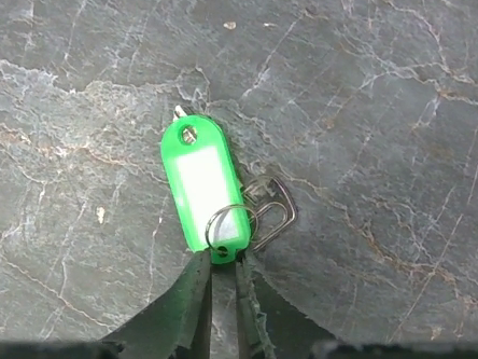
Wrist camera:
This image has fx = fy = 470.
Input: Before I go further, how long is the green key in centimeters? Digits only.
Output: 4.9
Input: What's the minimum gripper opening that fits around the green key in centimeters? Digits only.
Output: 2.1
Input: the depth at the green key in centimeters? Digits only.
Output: 14.7
